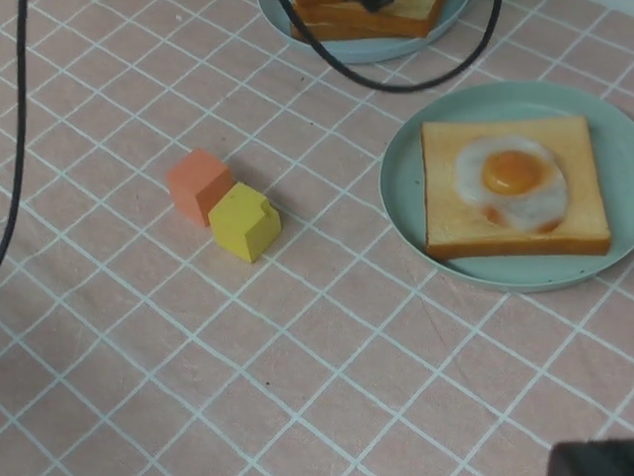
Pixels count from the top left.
Measured across, the orange block comes to 4 centimeters.
The orange block is at a depth of 61 centimeters.
